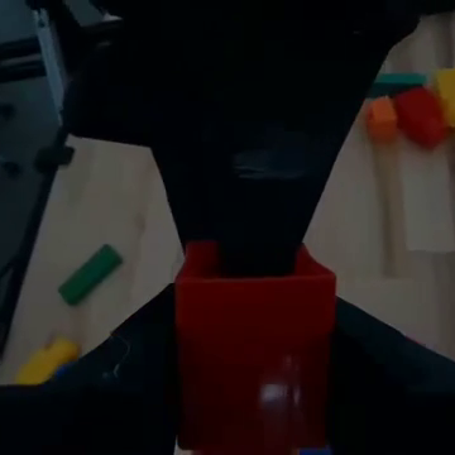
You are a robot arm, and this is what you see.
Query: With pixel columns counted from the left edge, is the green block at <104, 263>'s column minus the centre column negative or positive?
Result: negative
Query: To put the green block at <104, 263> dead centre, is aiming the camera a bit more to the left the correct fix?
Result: yes
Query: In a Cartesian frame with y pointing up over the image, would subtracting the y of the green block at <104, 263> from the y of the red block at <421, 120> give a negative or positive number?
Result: positive
